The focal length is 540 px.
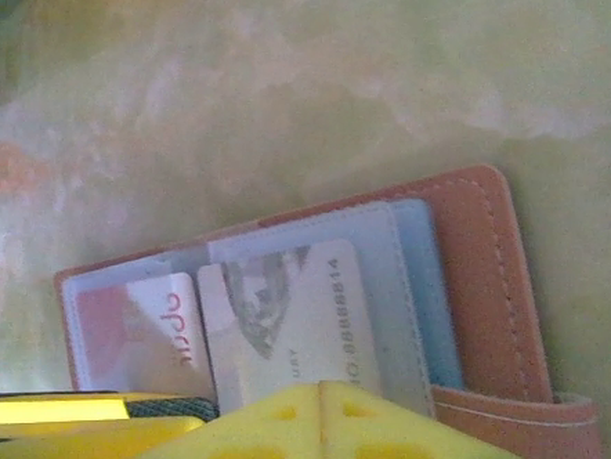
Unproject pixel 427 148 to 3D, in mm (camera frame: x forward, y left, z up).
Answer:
(105, -24, 16)

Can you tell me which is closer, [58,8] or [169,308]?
[169,308]

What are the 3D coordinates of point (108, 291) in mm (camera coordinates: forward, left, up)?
(162, 59, -18)

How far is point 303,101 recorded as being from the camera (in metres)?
0.124

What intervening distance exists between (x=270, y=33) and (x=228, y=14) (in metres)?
0.016

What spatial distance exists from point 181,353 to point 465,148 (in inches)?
3.51

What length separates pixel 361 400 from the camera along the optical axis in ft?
0.277

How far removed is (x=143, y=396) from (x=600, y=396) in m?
0.107

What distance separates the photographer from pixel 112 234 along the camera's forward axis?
179 millimetres

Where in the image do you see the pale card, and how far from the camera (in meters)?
(295, 325), 0.112 meters

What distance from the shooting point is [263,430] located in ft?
0.248

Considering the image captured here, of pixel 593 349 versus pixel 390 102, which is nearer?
pixel 593 349

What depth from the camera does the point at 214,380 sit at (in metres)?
0.133

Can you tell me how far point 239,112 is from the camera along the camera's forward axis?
13.7cm

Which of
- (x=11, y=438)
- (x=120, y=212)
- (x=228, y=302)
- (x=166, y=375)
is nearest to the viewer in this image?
(x=11, y=438)

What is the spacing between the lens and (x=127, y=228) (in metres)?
0.173

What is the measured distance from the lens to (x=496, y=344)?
9.4 cm

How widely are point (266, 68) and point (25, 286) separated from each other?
15.6 cm
